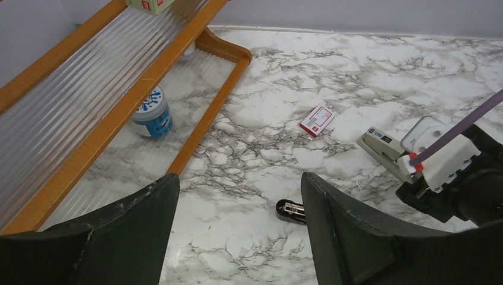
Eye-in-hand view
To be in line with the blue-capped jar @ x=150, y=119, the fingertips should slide 15.1 cm left.
